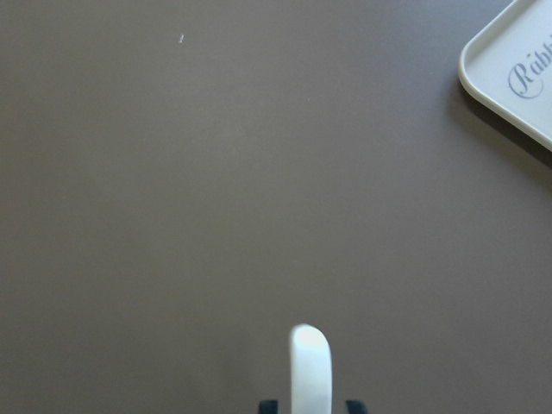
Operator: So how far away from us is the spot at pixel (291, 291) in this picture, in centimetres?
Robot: About 25.3 cm
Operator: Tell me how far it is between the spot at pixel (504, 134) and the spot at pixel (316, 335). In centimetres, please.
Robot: About 19.4 cm
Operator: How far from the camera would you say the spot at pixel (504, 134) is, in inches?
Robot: About 11.1 in
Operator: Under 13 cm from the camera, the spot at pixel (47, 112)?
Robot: No
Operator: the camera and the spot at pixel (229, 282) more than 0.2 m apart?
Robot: Yes
